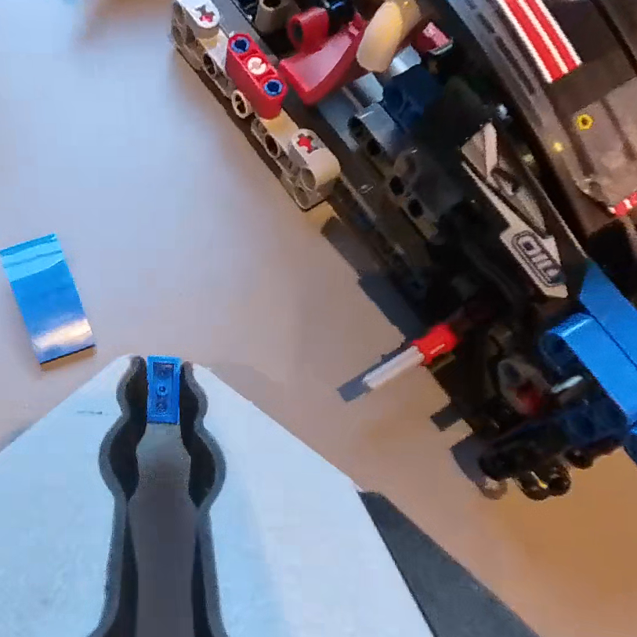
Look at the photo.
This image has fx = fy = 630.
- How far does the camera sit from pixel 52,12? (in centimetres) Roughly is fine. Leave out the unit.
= 20
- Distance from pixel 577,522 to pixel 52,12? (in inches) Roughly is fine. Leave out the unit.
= 8
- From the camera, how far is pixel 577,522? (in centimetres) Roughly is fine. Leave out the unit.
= 17
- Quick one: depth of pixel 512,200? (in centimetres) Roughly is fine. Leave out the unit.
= 14
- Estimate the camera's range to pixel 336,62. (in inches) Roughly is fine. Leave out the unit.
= 7
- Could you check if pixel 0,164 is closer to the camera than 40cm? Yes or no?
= Yes.
